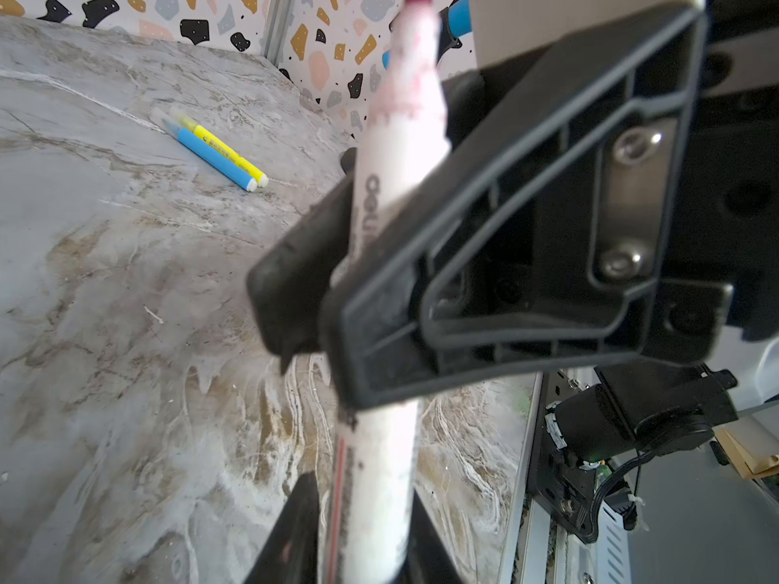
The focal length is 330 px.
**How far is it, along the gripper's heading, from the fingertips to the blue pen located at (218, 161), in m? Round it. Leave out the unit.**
0.33

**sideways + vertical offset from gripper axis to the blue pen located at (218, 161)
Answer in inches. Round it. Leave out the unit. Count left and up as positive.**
(6, 2)

